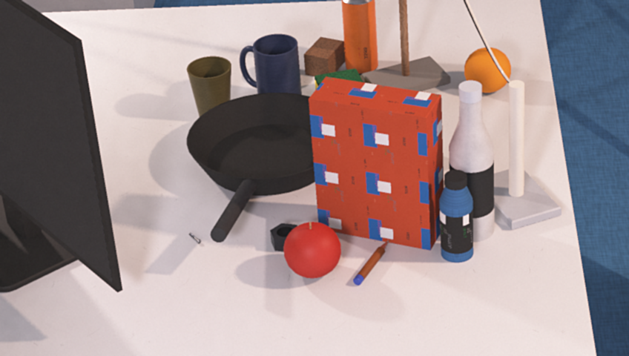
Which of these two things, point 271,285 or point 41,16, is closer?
point 41,16

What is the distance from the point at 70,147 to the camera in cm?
204.1

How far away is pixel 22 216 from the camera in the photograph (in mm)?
2307

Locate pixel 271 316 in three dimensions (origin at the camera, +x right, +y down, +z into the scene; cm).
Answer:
(-5.7, 18.1, 216.2)

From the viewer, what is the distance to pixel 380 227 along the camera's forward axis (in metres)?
2.270

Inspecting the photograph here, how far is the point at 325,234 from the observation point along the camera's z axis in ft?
7.195

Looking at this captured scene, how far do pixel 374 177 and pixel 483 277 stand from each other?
19.8cm

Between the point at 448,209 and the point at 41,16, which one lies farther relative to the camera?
the point at 448,209

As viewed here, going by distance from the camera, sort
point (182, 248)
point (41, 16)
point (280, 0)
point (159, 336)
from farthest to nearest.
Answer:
point (280, 0) > point (182, 248) > point (159, 336) > point (41, 16)

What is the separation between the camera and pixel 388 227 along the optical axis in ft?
7.431

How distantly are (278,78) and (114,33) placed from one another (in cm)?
42.8

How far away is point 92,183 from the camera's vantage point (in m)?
2.030

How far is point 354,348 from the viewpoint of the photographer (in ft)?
6.877

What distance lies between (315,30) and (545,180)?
0.590 metres

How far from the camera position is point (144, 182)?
2446 mm

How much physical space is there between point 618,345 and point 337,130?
109.9cm

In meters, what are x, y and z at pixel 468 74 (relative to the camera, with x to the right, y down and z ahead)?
(0.239, -0.161, 2.570)

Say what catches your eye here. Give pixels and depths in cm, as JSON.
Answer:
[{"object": "marker", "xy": [370, 264], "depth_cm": 222.3}, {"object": "mug", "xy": [274, 64], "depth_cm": 252.5}]
